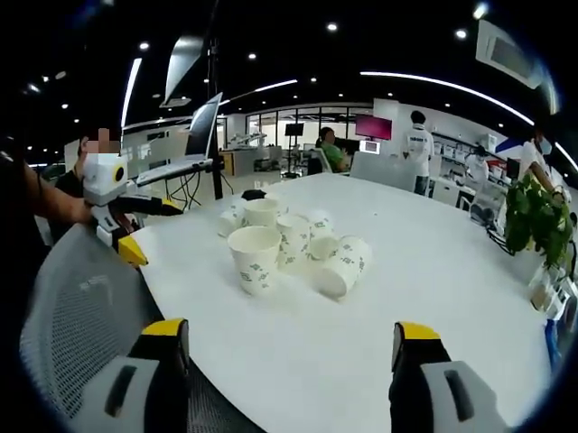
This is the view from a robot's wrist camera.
- length estimate for the white paper cup seen at [262, 239]: 10.2 cm
- the white paper cup seen at [262, 239] z-depth: 28.2 cm
- true width of the white paper cup seen at [262, 239]: 5.7 cm
